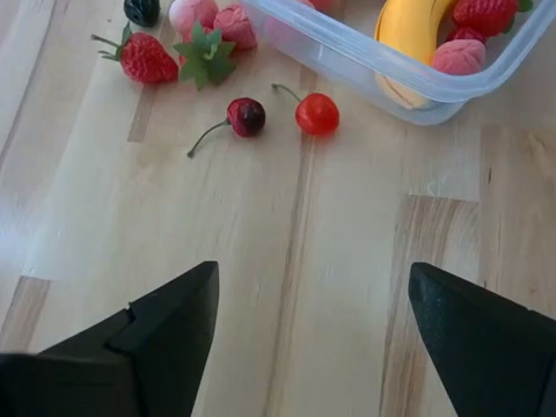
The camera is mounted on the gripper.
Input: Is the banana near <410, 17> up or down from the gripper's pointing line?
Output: up
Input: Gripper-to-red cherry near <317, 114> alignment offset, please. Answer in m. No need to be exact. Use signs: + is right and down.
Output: [+0.01, -0.03]
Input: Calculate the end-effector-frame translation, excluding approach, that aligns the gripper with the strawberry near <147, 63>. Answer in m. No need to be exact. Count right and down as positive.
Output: [-0.10, -0.06]
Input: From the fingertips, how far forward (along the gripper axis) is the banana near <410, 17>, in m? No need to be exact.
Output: 0.13
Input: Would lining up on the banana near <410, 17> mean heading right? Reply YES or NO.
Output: YES
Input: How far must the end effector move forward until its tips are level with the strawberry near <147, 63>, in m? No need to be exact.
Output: 0.16
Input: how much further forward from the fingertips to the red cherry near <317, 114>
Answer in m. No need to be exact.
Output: 0.12
